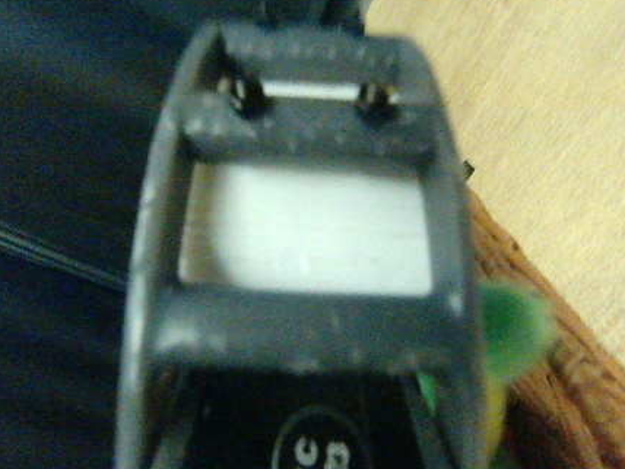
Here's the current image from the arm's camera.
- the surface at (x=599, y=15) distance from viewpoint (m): 0.21
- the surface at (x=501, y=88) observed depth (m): 0.26
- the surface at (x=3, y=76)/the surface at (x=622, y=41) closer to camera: surface at (x=622, y=41)
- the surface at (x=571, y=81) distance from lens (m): 0.22
